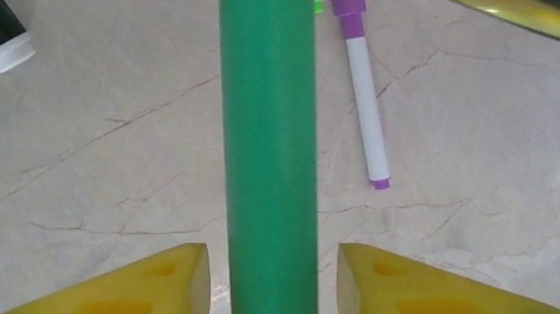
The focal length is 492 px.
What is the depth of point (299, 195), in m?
0.08
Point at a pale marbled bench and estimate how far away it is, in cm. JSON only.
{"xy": [102, 196], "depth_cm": 17.3}
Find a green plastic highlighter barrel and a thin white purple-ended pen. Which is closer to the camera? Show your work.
Green plastic highlighter barrel: at (268, 183), depth ≈ 8.1 cm
Thin white purple-ended pen: at (362, 96), depth ≈ 22.9 cm
Compare the depths: 8.1 < 22.9
Answer: green plastic highlighter barrel
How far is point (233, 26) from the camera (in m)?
0.08
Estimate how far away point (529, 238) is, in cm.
29.8
